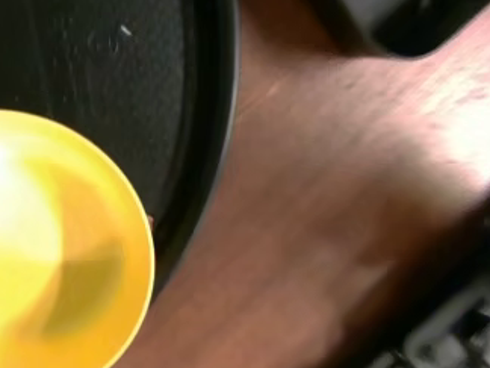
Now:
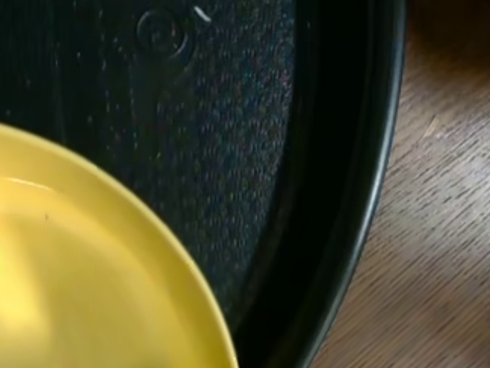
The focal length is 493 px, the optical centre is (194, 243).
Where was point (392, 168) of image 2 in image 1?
[251, 116]
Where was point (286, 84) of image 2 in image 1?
[179, 71]
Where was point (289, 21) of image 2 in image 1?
[179, 32]
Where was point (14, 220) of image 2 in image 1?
[31, 162]
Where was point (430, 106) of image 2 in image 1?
[272, 76]
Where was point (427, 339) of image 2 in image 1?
[279, 219]
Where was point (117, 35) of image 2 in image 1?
[76, 47]
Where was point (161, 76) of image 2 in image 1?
[104, 70]
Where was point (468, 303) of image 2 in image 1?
[303, 196]
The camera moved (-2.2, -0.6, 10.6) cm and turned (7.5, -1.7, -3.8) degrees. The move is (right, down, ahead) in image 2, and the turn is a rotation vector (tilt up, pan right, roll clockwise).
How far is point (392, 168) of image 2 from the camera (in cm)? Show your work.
In image 1: (251, 116)
Lens distortion: small
Without the rotation = (251, 116) rotated by (-7.5, 1.7, 3.8) degrees = (270, 187)
Disparity in x = 270 - 392 = -122 px
Pixels from centre = 270 - 194 = 76 px
Depth = (focal length · move right - pixels from centre · move ahead) / disparity = (493 · (-2.2) - 76 · 10.6) / (-122) = (-1084.6 - 805.6) / (-122) = -1890.2 / (-122) = 15.5 cm
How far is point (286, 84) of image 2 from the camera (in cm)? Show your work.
In image 1: (179, 71)
Lens distortion: small
Without the rotation = (179, 71) rotated by (-7.5, 1.7, 3.8) degrees = (203, 140)
Disparity in x = 203 - 286 = -83 px
Pixels from centre = 203 - 194 = 9 px
Depth = (focal length · move right - pixels from centre · move ahead) / disparity = (493 · (-2.2) - 9 · 10.6) / (-83) = (-1084.6 - 95.4) / (-83) = -1180 / (-83) = 14.2 cm
